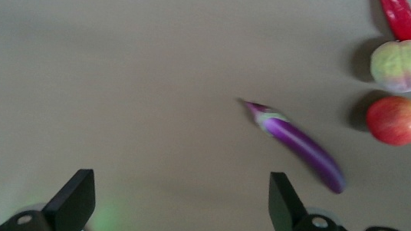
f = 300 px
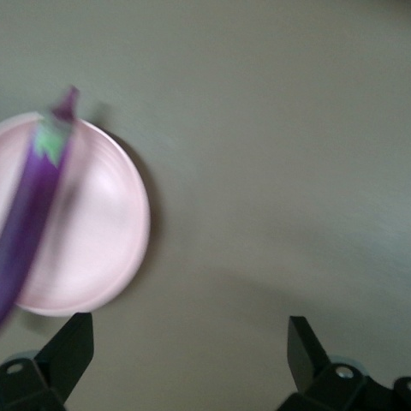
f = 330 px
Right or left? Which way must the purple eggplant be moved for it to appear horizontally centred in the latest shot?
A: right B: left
A
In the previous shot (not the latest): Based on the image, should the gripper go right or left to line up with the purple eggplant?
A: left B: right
B
